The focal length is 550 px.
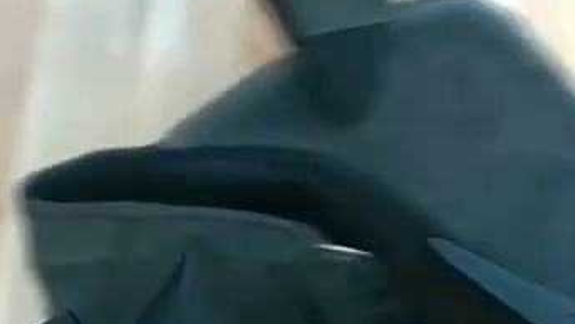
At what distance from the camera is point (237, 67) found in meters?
0.251

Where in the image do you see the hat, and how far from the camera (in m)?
(267,279), 0.164 m

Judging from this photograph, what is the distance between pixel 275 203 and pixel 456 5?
95mm

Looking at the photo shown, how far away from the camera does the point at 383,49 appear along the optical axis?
0.554 feet

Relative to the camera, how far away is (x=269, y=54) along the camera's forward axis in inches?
10.08

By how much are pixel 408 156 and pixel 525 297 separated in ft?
0.337

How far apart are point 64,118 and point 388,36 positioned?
0.143m

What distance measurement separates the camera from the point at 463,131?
0.613ft

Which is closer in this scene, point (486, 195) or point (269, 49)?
point (486, 195)

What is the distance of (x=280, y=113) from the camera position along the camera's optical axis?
0.176 meters

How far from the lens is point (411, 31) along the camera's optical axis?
18.6 centimetres

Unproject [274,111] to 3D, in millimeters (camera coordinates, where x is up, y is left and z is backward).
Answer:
(16, 5, -176)

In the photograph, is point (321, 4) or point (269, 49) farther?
point (269, 49)

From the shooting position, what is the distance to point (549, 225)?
18.7cm

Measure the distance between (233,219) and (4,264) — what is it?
0.112 m

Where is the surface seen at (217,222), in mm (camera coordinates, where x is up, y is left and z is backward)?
(-18, 21, -158)

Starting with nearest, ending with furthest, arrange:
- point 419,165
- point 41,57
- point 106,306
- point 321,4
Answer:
point 106,306
point 321,4
point 419,165
point 41,57

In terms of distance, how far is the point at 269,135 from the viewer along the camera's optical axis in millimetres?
171
